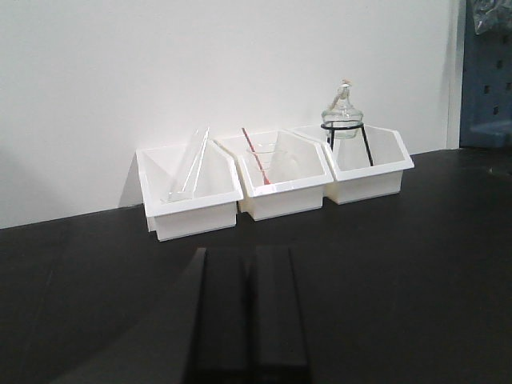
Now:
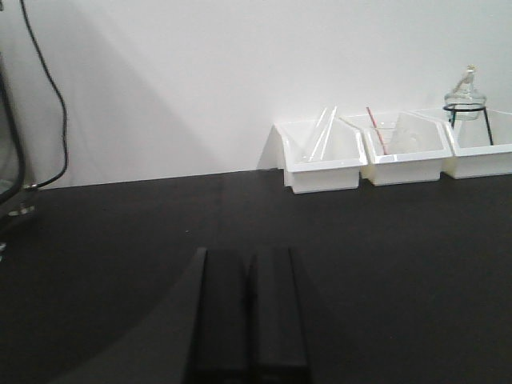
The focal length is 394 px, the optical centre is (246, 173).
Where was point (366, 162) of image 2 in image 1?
[241, 196]
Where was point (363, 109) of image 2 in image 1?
[239, 129]
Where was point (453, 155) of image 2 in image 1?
[334, 180]
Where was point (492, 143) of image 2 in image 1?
[371, 163]
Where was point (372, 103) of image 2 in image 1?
[249, 122]
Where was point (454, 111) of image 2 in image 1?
[332, 130]
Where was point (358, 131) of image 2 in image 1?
[232, 159]
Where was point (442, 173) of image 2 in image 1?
[325, 198]
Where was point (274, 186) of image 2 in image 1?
[136, 231]
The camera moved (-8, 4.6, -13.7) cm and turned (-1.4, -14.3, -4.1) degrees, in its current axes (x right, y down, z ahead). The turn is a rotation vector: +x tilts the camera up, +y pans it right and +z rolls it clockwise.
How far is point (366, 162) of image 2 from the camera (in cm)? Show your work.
Same point in image 1: (241, 196)
Lens distortion: small
Without the rotation = (241, 196) rotated by (1.4, 14.3, 4.1) degrees = (340, 190)
Disparity in y = 190 − 162 = 28 px
Pixels from centre = 190 − 173 = 17 px
Depth = (focal length × move down − pixels from centre × move ahead) ÷ disparity = (394 × 4.6 − 17 × (-13.7)) ÷ 28 = (1812.4 − (-232.9)) ÷ 28 = 2045.3 ÷ 28 = 73.0 cm
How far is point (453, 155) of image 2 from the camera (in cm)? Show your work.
Same point in image 1: (334, 180)
Lens distortion: small
Without the rotation = (334, 180) rotated by (1.4, 14.3, 4.1) degrees = (445, 181)
Disparity in y = 181 − 155 = 26 px
Pixels from centre = 181 − 173 = 8 px
Depth = (focal length × move down − pixels from centre × move ahead) ÷ disparity = (394 × 4.6 − 8 × (-13.7)) ÷ 26 = (1812.4 − (-109.6)) ÷ 26 = 1922 ÷ 26 = 73.9 cm
